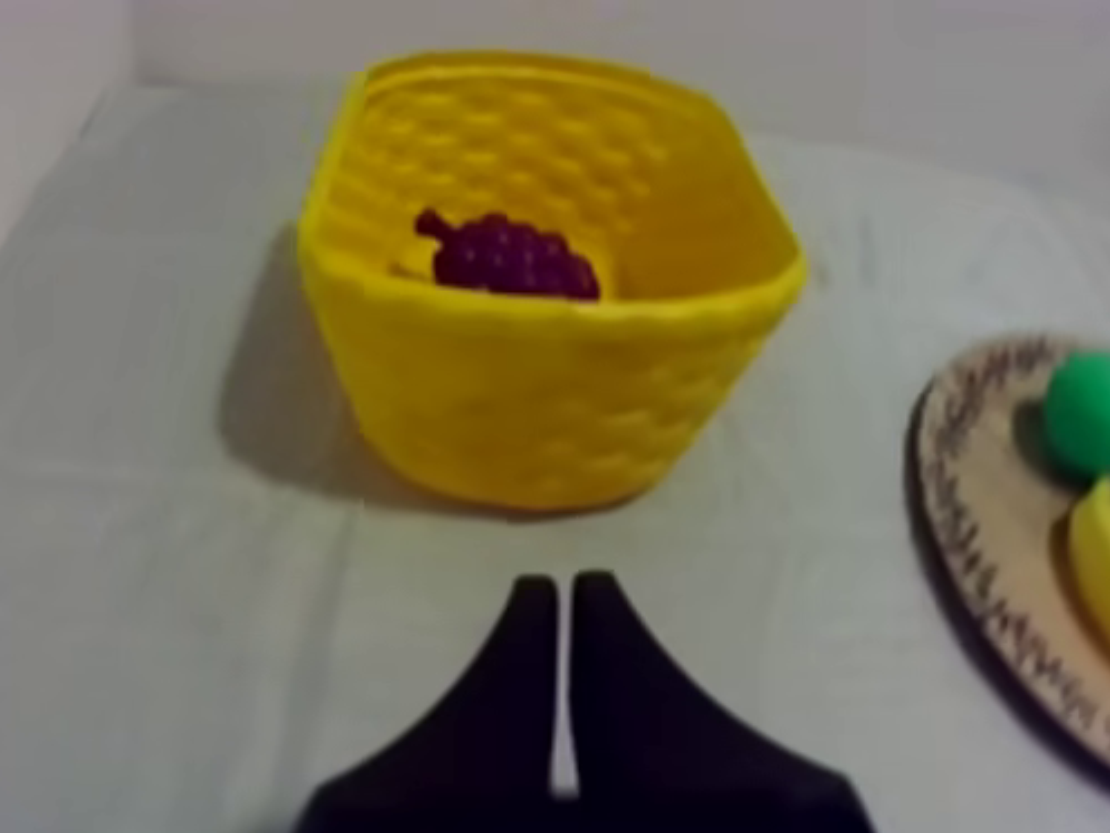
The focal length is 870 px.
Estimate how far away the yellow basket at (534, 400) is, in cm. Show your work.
Physical size ≈ 17.5 cm
Edge pixels: (307, 199), (751, 356)
Size in the image = √((751 − 307)² + (356 − 199)²) = 471 px
Distance = focal length × physical size / size in the image = 870 × 17.5 / 471 = 32.3 cm
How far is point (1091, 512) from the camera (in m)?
0.358
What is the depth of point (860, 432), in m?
0.420
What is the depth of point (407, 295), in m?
0.272
